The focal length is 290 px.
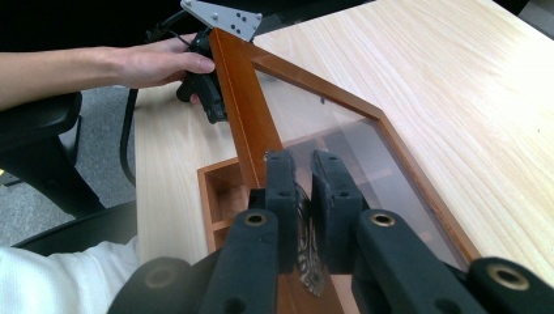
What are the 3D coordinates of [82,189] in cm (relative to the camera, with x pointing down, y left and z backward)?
(5.5, 33.2, -48.3)

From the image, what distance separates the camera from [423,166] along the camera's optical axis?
1.053ft

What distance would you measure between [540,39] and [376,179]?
1.213 ft

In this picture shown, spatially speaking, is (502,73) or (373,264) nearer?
(373,264)

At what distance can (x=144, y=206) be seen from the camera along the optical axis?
0.34m

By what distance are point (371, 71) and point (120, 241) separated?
471mm

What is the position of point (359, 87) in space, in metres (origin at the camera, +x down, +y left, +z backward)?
(-0.098, -0.117, -0.399)

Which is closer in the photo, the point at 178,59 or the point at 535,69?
the point at 178,59

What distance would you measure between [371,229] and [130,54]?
13.64 inches

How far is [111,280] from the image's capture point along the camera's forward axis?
1.188 ft

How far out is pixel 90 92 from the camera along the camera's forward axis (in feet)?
4.83

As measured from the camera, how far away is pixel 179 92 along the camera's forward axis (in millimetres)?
401

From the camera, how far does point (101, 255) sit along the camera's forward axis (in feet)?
1.28

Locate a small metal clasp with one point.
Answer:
(307, 257)

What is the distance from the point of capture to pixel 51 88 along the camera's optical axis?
1.104 ft

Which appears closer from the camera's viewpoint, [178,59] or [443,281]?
[443,281]

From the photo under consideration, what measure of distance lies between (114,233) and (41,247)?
129 mm

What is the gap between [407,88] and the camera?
38.6 cm
